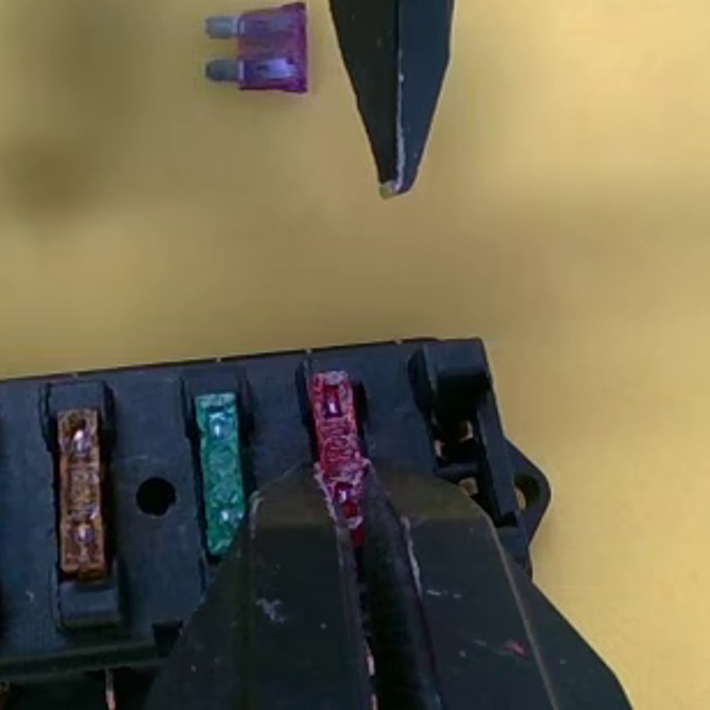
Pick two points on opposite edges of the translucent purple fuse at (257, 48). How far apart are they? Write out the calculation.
Actual size ≈ 1.5 cm
Opposite edges: (257, 10), (257, 91)
Size in pixels = 91 − 10 = 81 px
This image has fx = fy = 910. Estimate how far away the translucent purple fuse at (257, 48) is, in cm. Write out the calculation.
Distance = focal length × actual size ÷ size in pixels = 910 × 1.5 ÷ 81 = 16.9 cm
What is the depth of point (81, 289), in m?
0.155
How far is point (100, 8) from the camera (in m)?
0.174
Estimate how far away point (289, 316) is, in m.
0.155
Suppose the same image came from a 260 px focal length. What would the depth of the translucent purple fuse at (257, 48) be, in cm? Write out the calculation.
Distance = focal length × actual size ÷ size in pixels = 260 × 1.5 ÷ 81 = 4.8 cm
